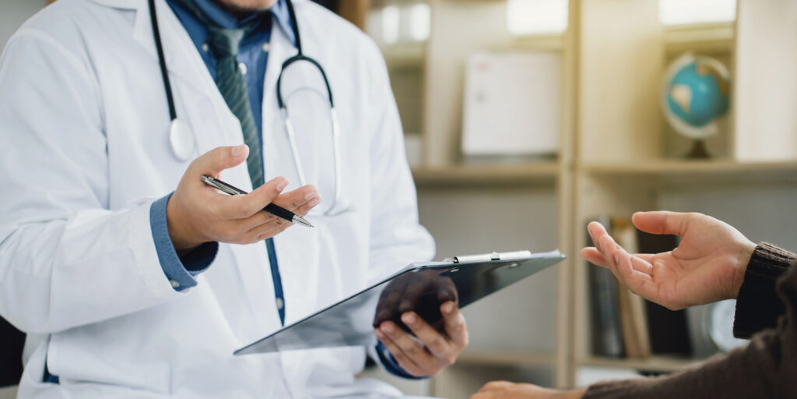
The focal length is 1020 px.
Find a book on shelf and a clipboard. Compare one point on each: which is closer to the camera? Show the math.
Book on shelf: at (630, 308), depth ~ 193.9 cm
Clipboard: at (404, 298), depth ~ 117.1 cm
Depths: 117.1 < 193.9
Answer: clipboard
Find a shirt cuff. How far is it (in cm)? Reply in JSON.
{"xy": [170, 255], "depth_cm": 111.2}
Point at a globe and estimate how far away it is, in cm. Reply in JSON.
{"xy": [696, 95], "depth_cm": 193.5}
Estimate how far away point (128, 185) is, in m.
1.238
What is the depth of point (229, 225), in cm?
105.6
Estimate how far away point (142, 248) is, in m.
1.113
